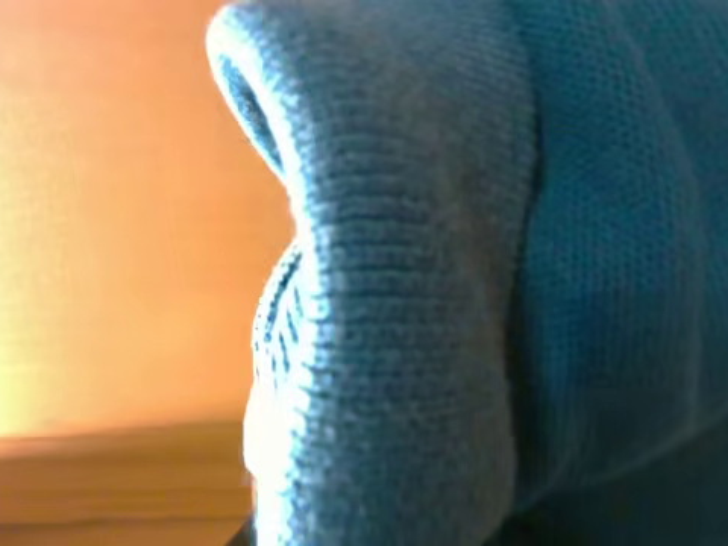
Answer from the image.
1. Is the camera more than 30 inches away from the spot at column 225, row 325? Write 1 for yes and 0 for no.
0
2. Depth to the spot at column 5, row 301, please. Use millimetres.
425 millimetres.
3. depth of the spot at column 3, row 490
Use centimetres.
51.6 centimetres.
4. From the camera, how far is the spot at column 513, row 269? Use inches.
2.8 inches.
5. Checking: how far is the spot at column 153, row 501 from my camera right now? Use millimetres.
523 millimetres.
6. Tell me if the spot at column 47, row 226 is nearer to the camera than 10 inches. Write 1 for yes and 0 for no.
0
